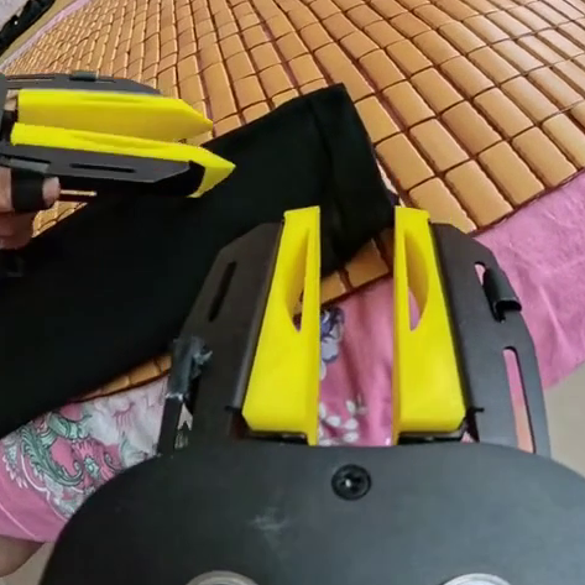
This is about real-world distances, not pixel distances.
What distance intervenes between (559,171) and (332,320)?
0.543 ft

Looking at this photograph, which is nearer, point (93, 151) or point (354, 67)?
point (93, 151)

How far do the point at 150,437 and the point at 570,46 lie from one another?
432 millimetres

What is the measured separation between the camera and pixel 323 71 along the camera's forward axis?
0.25 meters

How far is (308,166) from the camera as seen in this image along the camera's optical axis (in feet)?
0.68

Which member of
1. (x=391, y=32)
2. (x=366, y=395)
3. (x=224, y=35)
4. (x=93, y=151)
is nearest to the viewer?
(x=93, y=151)

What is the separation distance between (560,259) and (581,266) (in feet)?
0.05

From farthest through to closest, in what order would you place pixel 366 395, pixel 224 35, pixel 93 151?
1. pixel 224 35
2. pixel 366 395
3. pixel 93 151

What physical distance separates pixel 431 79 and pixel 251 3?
28.2cm

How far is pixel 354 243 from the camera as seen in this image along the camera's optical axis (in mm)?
192

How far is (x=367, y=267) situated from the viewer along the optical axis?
192 mm

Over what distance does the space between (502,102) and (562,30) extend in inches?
5.04

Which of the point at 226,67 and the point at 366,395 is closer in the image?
the point at 366,395

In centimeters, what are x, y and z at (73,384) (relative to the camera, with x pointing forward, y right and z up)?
(22.9, -15.9, -7.3)

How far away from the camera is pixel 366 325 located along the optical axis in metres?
0.19

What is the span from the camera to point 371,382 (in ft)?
0.58

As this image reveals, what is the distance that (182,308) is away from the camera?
0.699 feet

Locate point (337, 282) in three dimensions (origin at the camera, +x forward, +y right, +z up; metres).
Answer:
(0.195, 0.025, 0.005)

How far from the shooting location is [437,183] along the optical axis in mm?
188

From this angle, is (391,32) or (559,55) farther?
(391,32)

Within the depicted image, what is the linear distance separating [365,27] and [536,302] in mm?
269

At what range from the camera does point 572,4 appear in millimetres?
182

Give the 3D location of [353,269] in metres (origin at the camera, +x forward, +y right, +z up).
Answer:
(0.195, 0.034, 0.013)
